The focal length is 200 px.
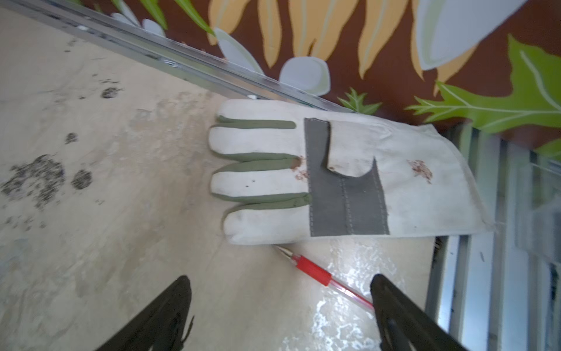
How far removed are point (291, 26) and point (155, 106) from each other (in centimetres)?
16.6

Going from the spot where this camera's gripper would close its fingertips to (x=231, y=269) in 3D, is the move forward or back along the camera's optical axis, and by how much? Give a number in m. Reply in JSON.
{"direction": "forward", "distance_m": 0.075}

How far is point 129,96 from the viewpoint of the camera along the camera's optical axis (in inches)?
8.67

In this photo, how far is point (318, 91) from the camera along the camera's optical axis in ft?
0.85

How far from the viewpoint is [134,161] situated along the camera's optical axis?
197 millimetres

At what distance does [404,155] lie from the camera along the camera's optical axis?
204 mm

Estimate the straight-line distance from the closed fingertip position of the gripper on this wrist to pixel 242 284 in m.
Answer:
0.09

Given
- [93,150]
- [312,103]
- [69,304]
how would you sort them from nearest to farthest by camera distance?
[69,304] → [93,150] → [312,103]

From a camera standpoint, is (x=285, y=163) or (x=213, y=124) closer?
(x=285, y=163)

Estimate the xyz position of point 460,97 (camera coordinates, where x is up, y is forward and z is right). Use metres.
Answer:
(0.071, 0.192, 0.177)

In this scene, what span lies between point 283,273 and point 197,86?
0.21 m

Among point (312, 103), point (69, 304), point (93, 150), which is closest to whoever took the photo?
point (69, 304)

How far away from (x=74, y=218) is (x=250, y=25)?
25.3 cm

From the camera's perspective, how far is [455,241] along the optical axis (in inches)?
7.07

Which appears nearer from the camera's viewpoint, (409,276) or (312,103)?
(409,276)

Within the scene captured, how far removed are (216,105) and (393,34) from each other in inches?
7.10

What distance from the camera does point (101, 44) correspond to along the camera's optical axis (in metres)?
0.24

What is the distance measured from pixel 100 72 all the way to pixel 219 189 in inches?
8.15

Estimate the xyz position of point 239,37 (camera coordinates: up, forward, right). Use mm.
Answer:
(159, 243, -49)

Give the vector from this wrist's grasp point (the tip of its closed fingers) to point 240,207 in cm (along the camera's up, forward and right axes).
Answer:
(2.4, 7.8, -3.5)

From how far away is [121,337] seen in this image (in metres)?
0.06

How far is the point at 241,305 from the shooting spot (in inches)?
6.39

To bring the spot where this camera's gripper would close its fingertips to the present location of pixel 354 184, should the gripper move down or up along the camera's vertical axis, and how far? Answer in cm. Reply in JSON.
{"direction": "up", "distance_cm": 4.3}

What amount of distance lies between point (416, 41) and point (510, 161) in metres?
0.16

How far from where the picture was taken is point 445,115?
0.22 m

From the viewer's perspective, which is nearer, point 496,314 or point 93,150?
point 496,314

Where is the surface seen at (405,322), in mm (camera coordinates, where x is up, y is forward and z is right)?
(-50, 71, 46)
